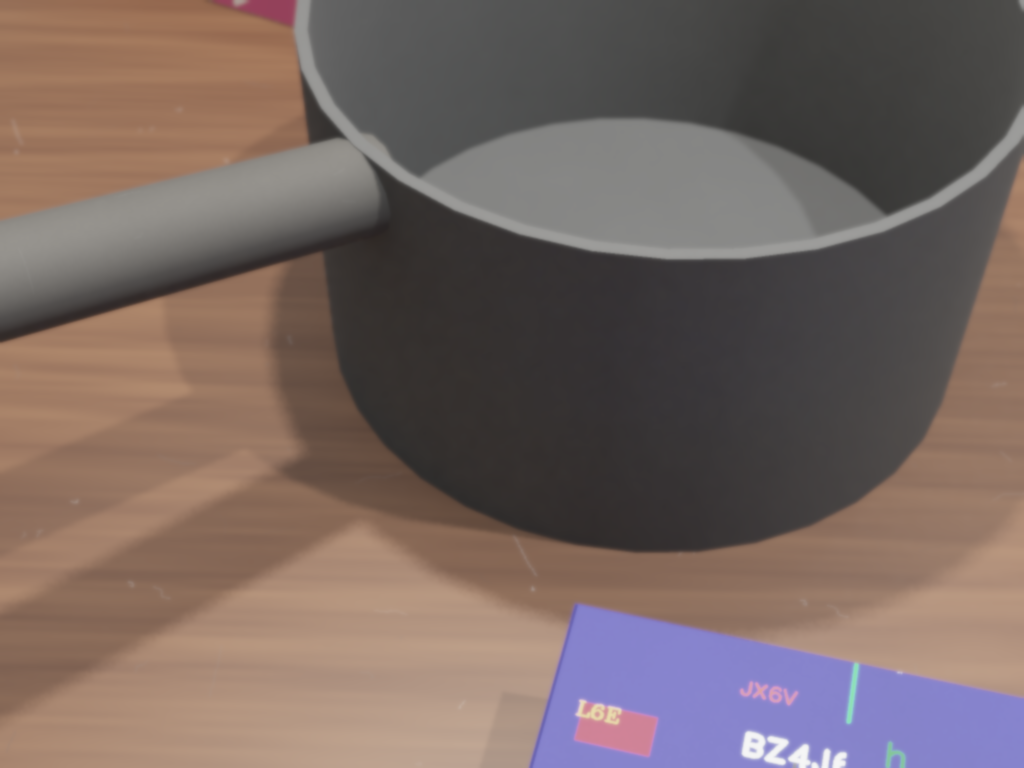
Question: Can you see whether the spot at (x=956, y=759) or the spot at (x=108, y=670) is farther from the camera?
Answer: spot at (x=108, y=670)

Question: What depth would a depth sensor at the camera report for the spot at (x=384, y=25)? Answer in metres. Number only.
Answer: 0.441

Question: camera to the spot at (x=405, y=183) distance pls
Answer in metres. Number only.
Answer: 0.343

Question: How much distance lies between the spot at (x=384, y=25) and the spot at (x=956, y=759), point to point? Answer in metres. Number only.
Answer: 0.236

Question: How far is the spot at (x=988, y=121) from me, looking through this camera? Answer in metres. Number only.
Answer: 0.413

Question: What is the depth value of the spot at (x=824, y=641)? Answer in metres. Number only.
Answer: 0.382

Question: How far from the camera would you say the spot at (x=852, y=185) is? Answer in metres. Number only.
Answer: 0.486

